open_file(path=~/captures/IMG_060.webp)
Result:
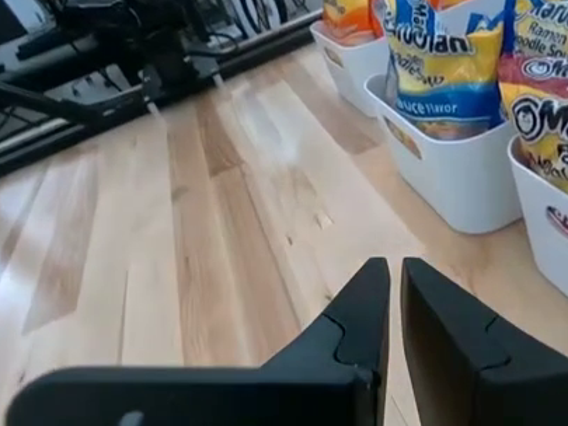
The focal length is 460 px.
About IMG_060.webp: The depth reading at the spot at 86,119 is 724 millimetres.
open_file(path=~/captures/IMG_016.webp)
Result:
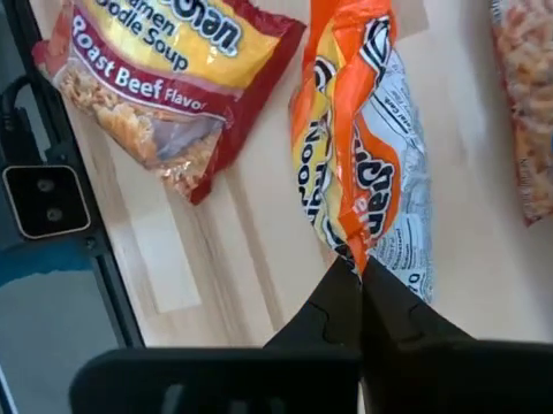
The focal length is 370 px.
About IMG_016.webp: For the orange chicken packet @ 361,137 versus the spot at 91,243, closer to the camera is the orange chicken packet @ 361,137.
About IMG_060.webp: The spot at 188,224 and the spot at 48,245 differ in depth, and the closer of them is the spot at 188,224.
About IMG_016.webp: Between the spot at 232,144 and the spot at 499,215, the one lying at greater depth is the spot at 232,144.
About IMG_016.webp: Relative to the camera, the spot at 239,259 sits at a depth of 231 millimetres.
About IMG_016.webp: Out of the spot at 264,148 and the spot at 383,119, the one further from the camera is the spot at 264,148.
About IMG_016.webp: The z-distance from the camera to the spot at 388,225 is 105 millimetres.
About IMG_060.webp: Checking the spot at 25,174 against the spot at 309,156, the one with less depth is the spot at 309,156.
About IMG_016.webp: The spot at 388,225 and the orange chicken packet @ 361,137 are 27 millimetres apart.
